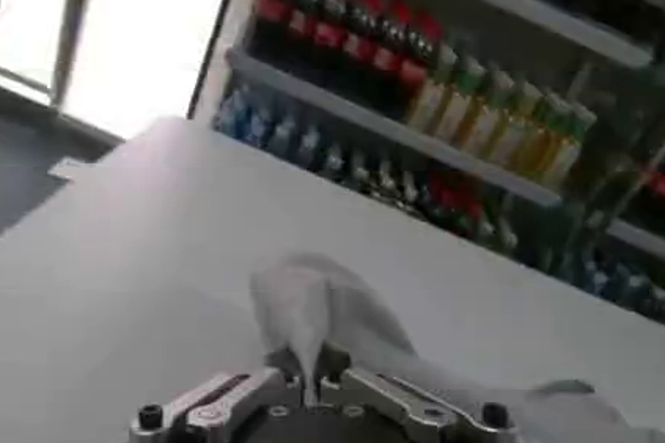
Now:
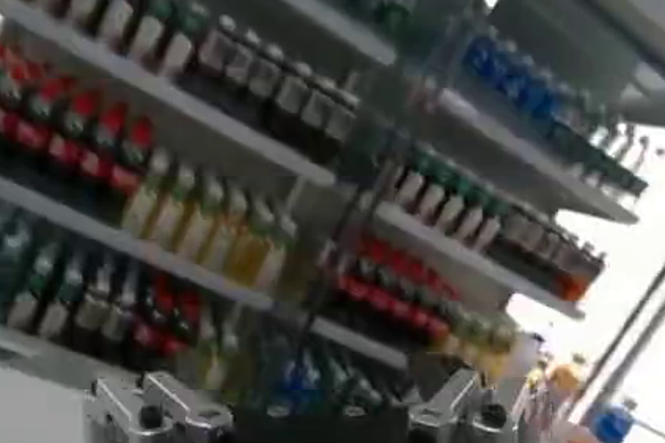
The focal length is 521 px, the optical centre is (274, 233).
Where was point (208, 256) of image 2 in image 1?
[494, 151]
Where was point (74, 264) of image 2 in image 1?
[358, 163]
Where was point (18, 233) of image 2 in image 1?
[310, 133]
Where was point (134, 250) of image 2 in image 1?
[421, 146]
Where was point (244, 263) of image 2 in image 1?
[533, 157]
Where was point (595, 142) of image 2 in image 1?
out of view
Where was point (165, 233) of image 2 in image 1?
[451, 128]
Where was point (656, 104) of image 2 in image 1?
out of view
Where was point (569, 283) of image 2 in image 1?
out of view
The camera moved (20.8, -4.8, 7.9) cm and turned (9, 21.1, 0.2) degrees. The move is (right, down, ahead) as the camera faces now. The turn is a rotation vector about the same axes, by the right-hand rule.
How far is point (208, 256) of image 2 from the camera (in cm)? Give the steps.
In image 1: (494, 151)
Lens distortion: small
Corrected for the turn = (494, 151) rotated by (-9, -21.1, -0.2) degrees = (289, 237)
Disparity in x = 289 − 208 = 81 px
Pixels from centre = 289 − 274 = 15 px
Depth = (focal length × move right − pixels from centre × move ahead) ÷ disparity = (521 × 20.8 − 15 × 7.9) ÷ 81 = (10836.8 − 118.5) ÷ 81 = 10718.3 ÷ 81 = 132.3 cm
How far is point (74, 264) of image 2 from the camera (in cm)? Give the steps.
In image 1: (358, 163)
Lens distortion: small
Corrected for the turn = (358, 163) rotated by (-9, -21.1, -0.2) degrees = (163, 246)
Disparity in x = 163 − 74 = 89 px
Pixels from centre = 163 − 274 = -111 px
Depth = (focal length × move right − pixels from centre × move ahead) ÷ disparity = (521 × 20.8 − (-111) × 7.9) ÷ 89 = (10836.8 − (-876.9)) ÷ 89 = 11713.7 ÷ 89 = 131.6 cm
